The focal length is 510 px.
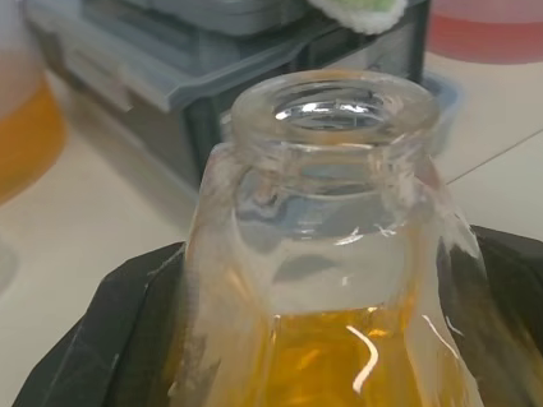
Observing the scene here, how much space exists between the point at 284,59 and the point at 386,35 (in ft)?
0.222

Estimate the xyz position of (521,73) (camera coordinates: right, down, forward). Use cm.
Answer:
(19.2, -10.0, 38.0)

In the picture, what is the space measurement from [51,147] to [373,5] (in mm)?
233

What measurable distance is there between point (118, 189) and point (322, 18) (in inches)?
6.75

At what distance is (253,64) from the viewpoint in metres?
0.223

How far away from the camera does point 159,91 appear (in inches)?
8.75

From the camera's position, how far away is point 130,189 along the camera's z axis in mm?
325

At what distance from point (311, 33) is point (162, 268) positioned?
7.14 inches

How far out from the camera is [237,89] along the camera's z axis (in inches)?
8.62

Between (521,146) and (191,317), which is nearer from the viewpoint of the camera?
(191,317)

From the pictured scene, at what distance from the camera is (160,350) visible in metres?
0.069

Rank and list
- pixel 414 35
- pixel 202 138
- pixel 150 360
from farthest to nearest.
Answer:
pixel 414 35, pixel 202 138, pixel 150 360

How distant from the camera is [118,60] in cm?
25.0

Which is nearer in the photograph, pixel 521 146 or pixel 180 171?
pixel 180 171

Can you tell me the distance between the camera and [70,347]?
62 mm

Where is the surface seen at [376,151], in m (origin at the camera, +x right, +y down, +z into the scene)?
(0.017, -0.009, 0.083)

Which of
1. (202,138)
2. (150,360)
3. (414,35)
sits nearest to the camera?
(150,360)

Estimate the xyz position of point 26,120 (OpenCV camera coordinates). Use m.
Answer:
(-0.152, -0.051, 0.313)

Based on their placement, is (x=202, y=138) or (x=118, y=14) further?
(x=118, y=14)

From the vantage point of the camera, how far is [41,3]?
0.303m

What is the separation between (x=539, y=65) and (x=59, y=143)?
1.190 ft

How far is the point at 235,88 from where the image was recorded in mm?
218
